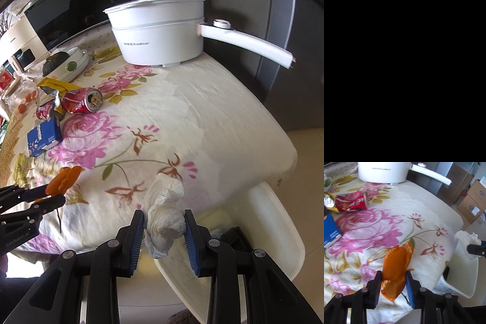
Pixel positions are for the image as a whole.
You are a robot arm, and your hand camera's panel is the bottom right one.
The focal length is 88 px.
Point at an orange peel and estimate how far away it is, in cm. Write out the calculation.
Pixel: (397, 264)
Edges: (382, 268), (405, 273)
Apparent size = √((405 - 382)² + (273 - 268)²) = 24 px
Real size ≈ 3.0 cm
Depth = focal length × real size / apparent size = 88 × 3.0 / 24 = 11.0 cm
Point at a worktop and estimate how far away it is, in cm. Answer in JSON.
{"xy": [425, 204], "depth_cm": 24.3}
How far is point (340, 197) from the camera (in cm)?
15.1
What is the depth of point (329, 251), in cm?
14.5
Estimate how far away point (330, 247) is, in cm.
14.9
